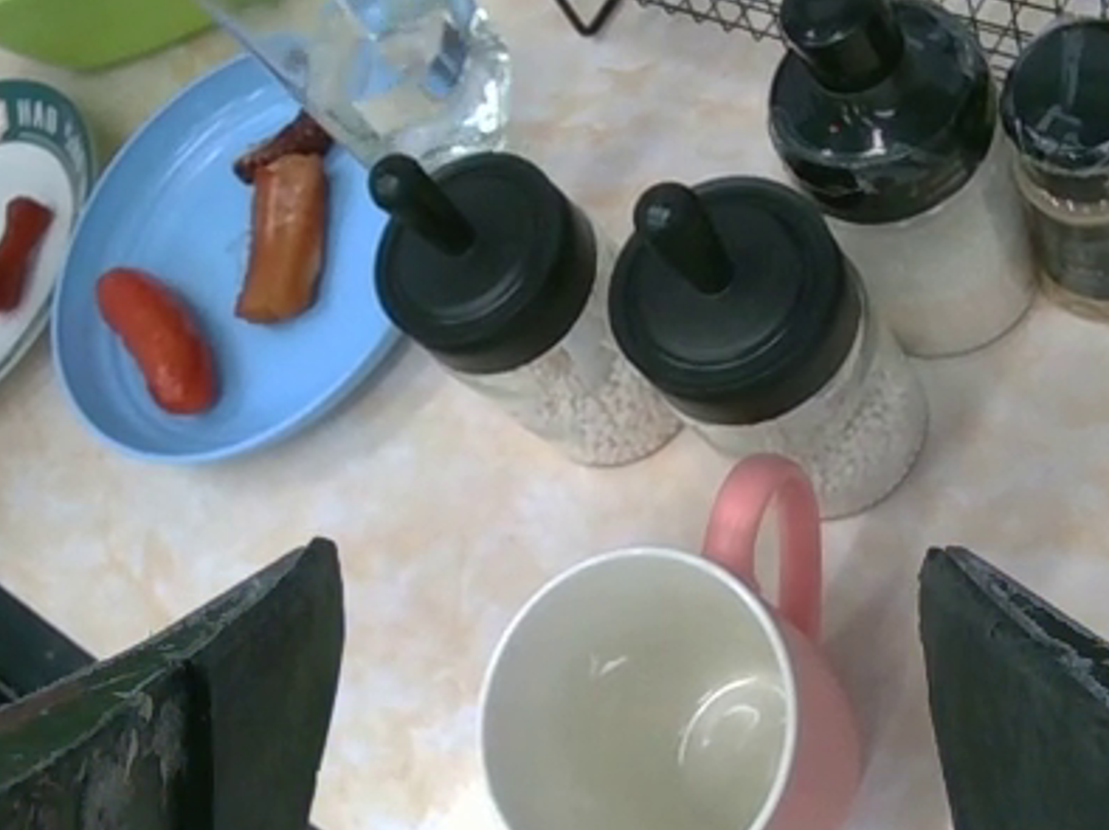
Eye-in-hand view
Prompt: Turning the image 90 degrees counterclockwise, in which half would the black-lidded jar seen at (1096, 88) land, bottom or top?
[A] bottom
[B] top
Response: B

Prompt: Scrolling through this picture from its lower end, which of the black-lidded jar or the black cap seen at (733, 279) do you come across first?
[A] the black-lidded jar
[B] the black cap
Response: B

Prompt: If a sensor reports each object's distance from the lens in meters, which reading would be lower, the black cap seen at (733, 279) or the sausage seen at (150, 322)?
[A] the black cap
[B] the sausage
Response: A

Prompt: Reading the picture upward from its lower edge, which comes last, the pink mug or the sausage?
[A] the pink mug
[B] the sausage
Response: B

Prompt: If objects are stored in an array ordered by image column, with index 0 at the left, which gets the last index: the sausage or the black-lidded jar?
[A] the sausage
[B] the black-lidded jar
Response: B

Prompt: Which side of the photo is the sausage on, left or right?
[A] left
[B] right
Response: A

